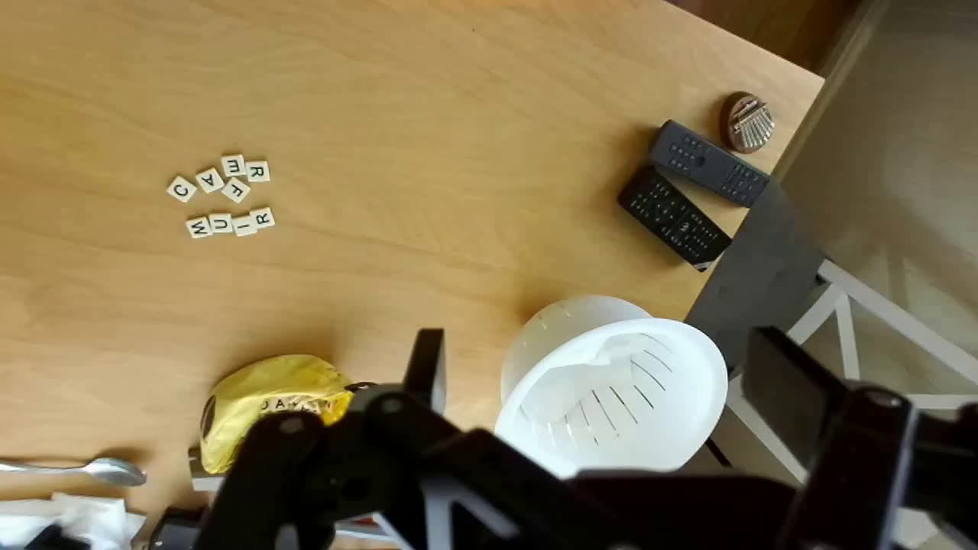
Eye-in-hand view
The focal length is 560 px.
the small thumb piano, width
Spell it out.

Six centimetres.

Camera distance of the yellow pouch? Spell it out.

Sixty-one centimetres.

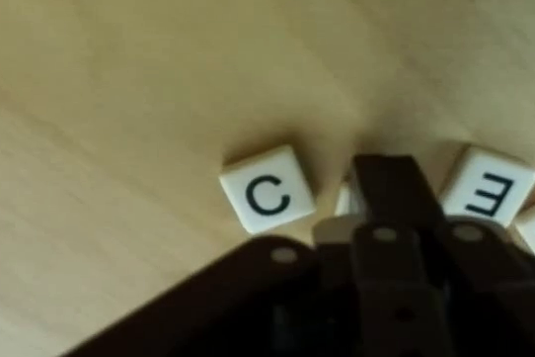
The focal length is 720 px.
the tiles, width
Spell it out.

Two centimetres.

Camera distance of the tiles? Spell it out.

Seventeen centimetres.

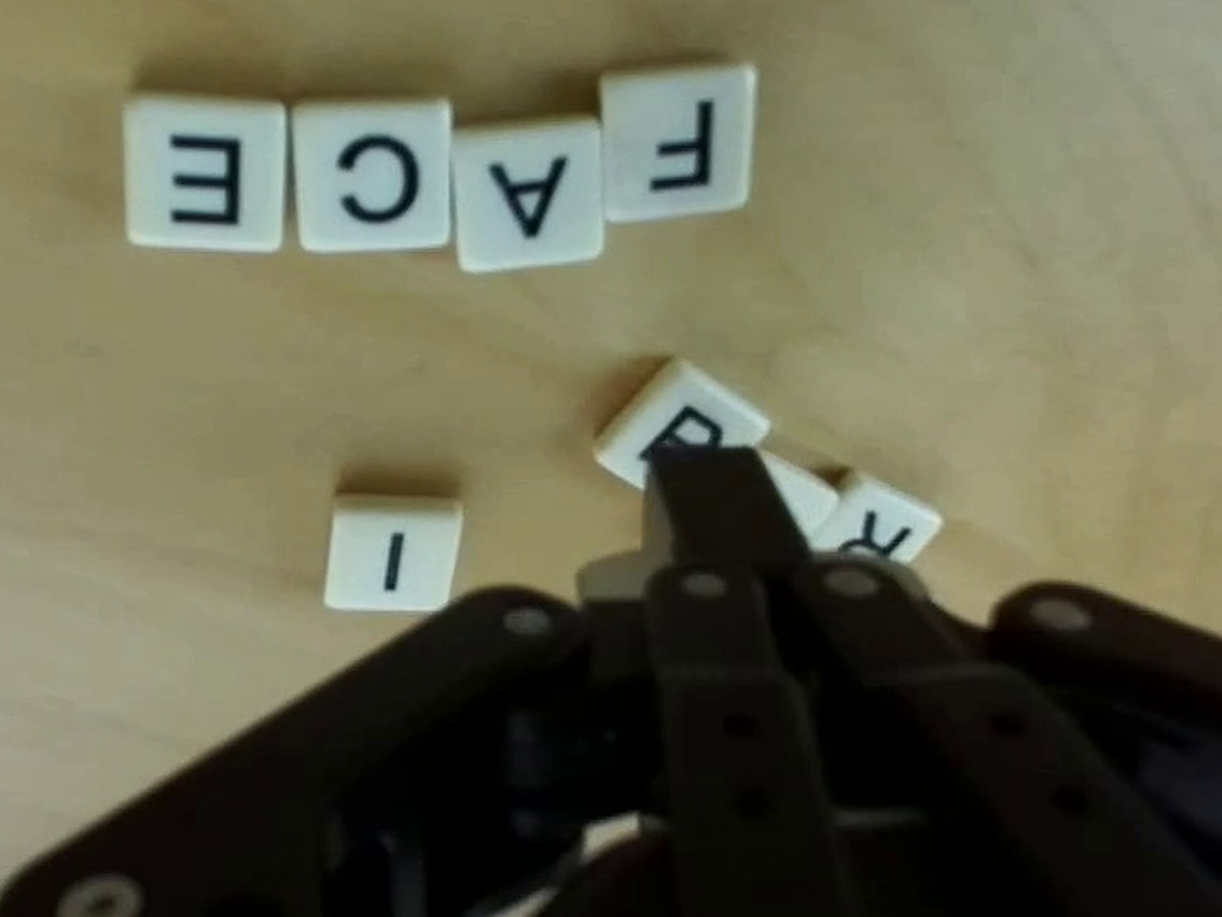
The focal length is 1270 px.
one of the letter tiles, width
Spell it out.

Two centimetres.

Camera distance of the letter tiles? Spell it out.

Fifteen centimetres.

